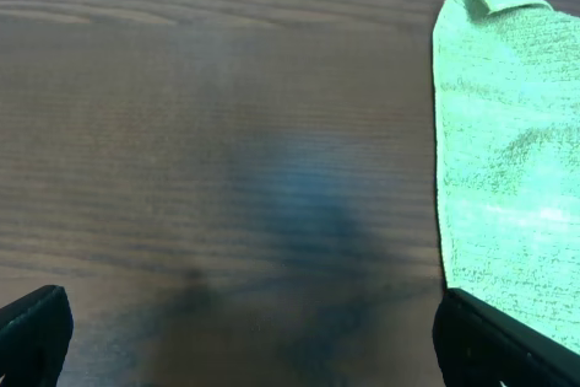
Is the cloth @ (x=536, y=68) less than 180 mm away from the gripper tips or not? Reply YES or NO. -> NO.
